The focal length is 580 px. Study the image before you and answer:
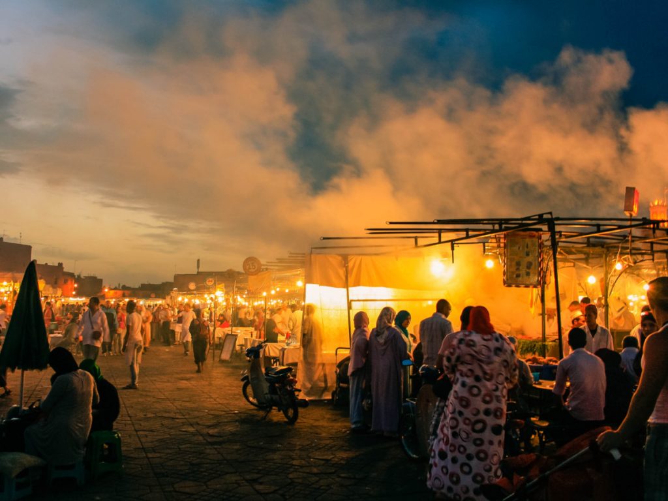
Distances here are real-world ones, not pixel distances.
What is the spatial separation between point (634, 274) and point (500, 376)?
647 inches

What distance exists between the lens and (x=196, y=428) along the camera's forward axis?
31.0 feet

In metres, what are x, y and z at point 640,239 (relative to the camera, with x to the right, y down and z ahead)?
(6.25, -0.23, 11.78)

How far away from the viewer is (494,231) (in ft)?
38.3

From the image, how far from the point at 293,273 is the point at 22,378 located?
1416 centimetres

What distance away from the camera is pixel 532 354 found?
14617mm

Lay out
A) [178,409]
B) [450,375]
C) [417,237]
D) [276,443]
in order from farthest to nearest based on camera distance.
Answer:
[417,237] > [178,409] > [276,443] > [450,375]

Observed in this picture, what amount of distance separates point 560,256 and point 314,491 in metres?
13.0

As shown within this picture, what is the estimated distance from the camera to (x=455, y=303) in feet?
47.2

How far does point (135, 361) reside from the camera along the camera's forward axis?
44.7 feet

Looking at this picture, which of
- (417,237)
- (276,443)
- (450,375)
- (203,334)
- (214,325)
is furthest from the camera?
(214,325)

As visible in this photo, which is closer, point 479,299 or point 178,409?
point 178,409

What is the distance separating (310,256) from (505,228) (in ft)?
14.2

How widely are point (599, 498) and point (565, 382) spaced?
3.66 meters

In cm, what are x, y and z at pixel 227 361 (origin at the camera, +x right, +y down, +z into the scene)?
(-394, 409, 2136)

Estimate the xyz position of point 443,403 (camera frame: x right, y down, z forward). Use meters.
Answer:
(1.18, 1.64, 6.20)

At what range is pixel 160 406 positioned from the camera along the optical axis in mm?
11469

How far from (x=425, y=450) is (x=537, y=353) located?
8.15 metres

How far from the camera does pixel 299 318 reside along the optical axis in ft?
58.6

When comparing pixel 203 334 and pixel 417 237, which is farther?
pixel 203 334

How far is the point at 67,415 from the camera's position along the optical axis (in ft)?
20.9

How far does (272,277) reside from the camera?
23562 mm

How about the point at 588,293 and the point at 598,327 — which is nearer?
the point at 598,327
